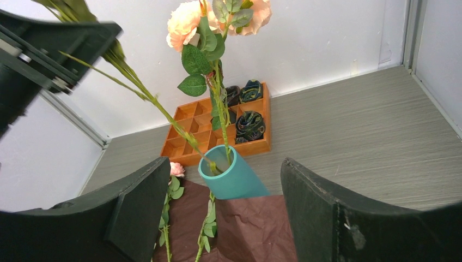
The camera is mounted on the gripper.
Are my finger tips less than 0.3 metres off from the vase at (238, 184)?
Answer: yep
